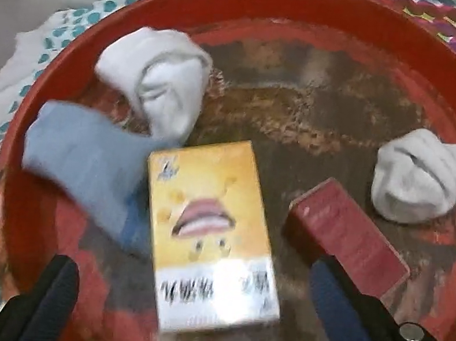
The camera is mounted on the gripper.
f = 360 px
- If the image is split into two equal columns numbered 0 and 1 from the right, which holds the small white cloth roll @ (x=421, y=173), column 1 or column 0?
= column 0
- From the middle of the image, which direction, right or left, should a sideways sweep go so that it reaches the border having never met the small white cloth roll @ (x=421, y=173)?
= left
